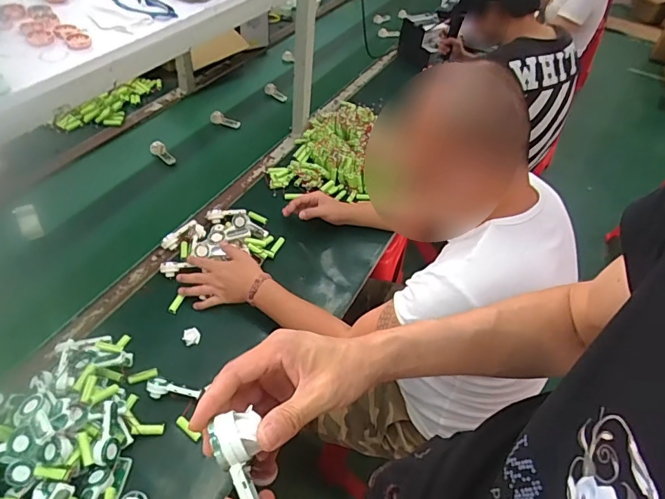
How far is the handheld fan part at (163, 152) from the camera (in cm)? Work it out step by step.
Endpoints: (150, 144), (176, 162)
True size ~ 8.7 cm
Apparent size = sqrt((176 - 150)**2 + (162 - 144)**2) = 32 px
Focal length ~ 460 px
Distance from the camera = focal length * true size / apparent size = 460 * 8.7 / 32 = 125.1 cm
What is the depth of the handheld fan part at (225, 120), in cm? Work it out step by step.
Endpoints: (210, 115), (241, 123)
True size ~ 9.9 cm
Apparent size = sqrt((241 - 210)**2 + (123 - 115)**2) = 32 px
Distance from the camera = focal length * true size / apparent size = 460 * 9.9 / 32 = 142.3 cm
